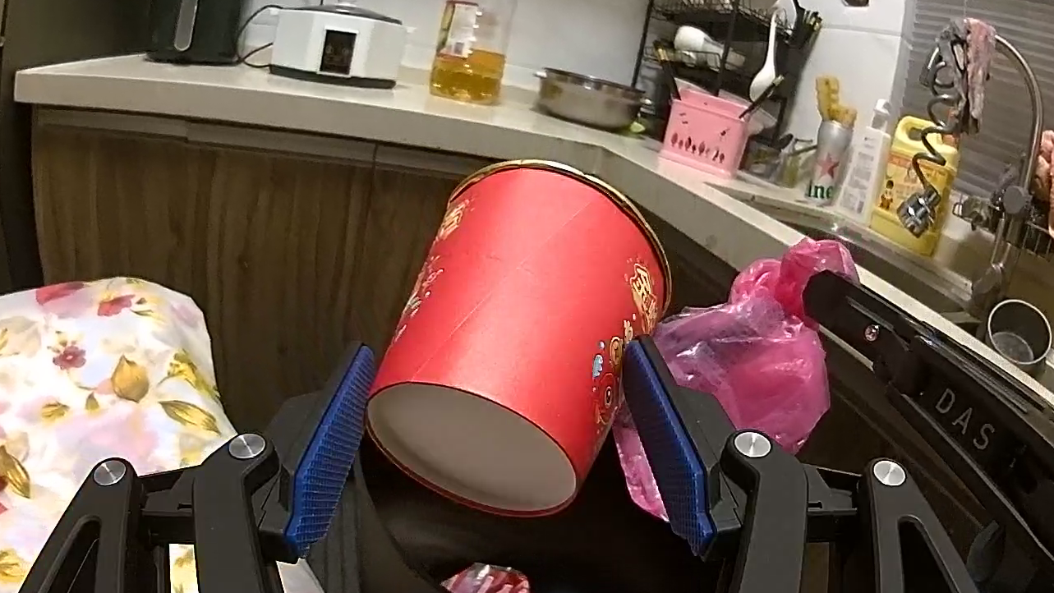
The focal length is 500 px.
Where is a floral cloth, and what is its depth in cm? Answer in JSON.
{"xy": [126, 397], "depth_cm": 25.9}
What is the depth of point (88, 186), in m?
0.602
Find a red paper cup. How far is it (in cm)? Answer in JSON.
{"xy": [495, 393], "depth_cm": 9.2}
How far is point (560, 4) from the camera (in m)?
1.259
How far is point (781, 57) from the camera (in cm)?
100.1
